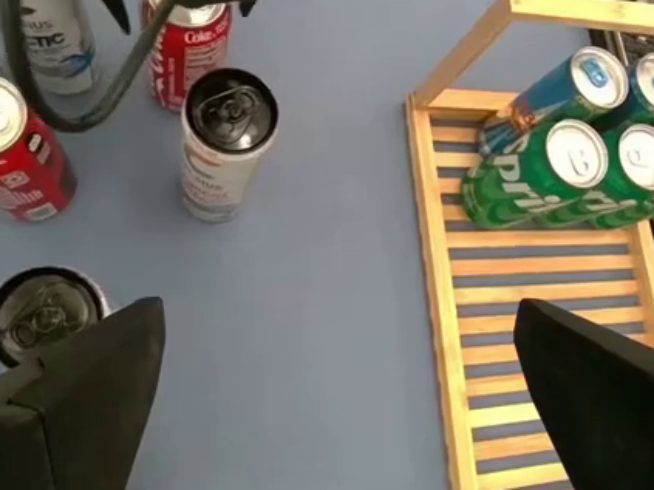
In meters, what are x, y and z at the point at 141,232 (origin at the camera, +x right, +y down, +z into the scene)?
(-0.152, -0.010, 0.401)

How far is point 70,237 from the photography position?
0.38 meters

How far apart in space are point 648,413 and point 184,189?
1.144ft

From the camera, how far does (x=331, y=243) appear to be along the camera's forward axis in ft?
1.48

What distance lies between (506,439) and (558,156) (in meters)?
0.25

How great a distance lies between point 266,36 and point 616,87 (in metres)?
0.30

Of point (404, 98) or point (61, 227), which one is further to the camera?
point (404, 98)

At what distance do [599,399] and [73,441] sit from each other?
8.1 cm

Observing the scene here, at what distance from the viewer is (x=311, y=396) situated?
41.6cm

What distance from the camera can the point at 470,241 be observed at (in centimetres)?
48.5

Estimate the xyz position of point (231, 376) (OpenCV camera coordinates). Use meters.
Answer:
(-0.078, 0.106, 0.401)

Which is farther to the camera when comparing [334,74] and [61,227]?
[334,74]

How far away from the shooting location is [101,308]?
244mm

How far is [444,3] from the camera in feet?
1.78

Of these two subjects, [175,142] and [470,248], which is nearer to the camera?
[175,142]

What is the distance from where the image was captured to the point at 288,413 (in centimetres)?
40.8

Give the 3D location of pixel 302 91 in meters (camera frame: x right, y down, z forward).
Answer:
(-0.024, -0.145, 0.472)

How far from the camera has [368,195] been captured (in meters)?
0.47

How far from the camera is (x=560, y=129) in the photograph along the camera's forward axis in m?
0.39

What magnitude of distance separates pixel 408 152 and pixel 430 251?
102 mm

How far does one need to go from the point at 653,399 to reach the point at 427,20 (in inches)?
20.91
